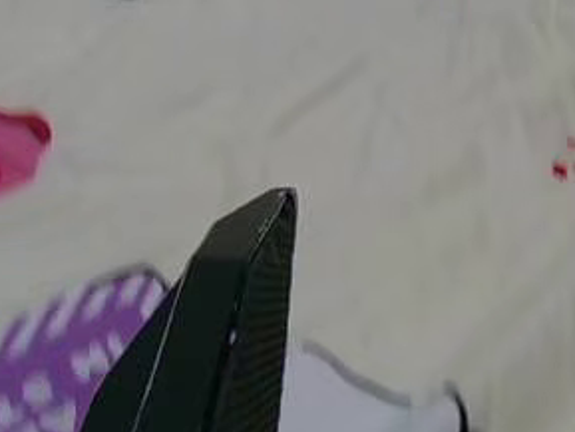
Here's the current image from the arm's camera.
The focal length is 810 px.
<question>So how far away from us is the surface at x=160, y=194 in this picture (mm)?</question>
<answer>328</answer>
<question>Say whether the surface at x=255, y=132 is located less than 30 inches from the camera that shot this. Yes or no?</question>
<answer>yes</answer>
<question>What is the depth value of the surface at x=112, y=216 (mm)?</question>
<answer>322</answer>
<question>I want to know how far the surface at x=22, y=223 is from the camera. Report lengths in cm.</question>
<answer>32.2</answer>
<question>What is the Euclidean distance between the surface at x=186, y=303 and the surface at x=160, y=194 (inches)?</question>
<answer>9.7</answer>
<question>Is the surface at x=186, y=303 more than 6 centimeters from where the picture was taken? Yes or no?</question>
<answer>yes</answer>
